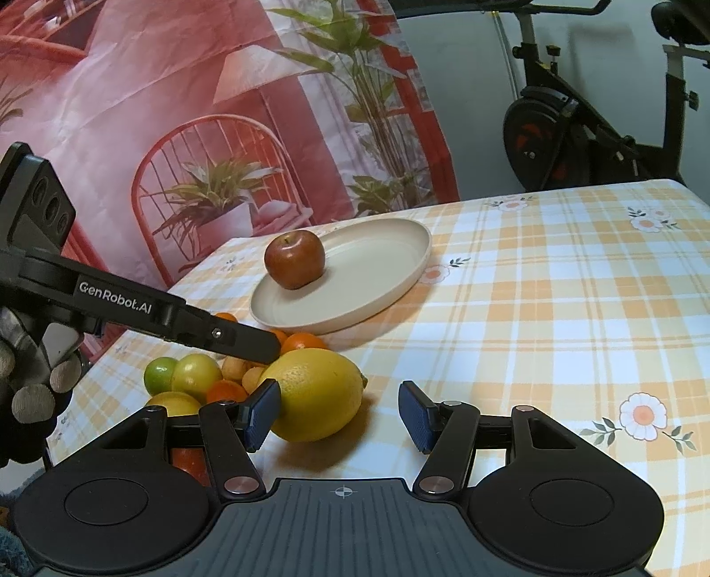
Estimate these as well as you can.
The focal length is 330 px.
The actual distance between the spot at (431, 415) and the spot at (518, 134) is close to 139.8 cm.
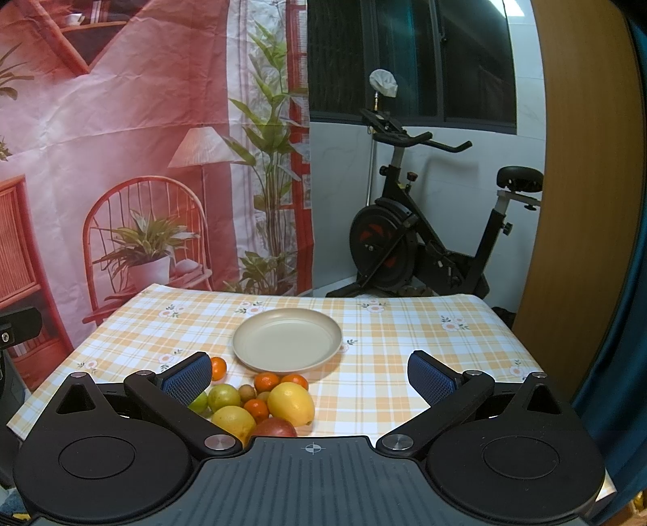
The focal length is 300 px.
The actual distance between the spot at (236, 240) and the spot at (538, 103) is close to 144.4 cm.
